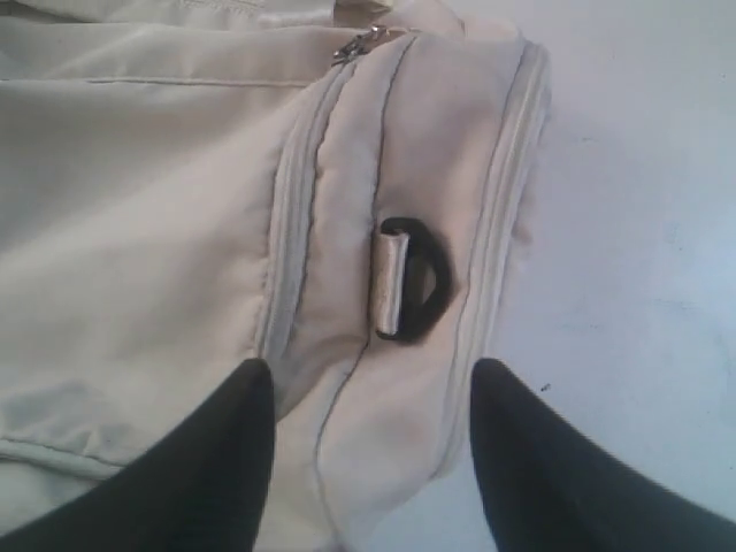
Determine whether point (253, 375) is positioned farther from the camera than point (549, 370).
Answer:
Nope
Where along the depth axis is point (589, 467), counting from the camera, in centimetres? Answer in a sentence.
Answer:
Relative to the camera, point (589, 467) sits at a depth of 7.8 cm.
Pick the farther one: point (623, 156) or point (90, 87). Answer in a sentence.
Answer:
Comparing point (623, 156) with point (90, 87), the object at greater depth is point (623, 156).
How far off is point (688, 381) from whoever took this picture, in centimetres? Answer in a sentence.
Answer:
The distance between the lens and point (688, 381) is 36.6 cm.
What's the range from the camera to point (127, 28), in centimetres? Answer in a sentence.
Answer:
From where the picture was taken, point (127, 28) is about 35.0 cm away.
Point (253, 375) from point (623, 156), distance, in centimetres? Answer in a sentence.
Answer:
The direct distance between point (253, 375) and point (623, 156) works out to 38.8 cm.
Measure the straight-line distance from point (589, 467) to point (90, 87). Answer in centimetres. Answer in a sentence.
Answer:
Taking depth into account, point (589, 467) and point (90, 87) are 33.7 cm apart.
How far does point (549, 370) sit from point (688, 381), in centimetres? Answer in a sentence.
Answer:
From point (688, 381) to point (549, 370) it is 8.9 cm.
